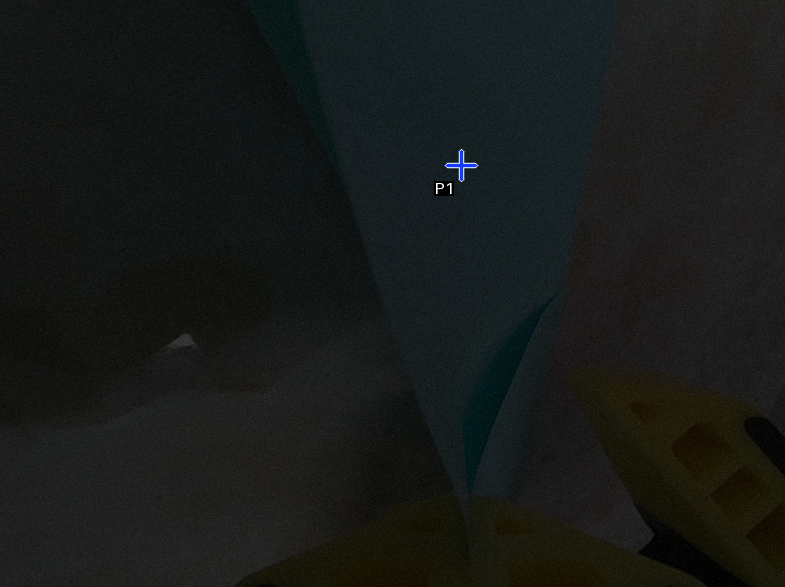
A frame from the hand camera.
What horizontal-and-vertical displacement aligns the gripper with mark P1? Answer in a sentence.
Before approaching mark P1, the arm must first move 2 millimetres to the left and 46 millimetres up.
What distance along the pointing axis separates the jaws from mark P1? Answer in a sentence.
In the gripper's forward direction, the gap from the tips to mark P1 measures 45 millimetres.
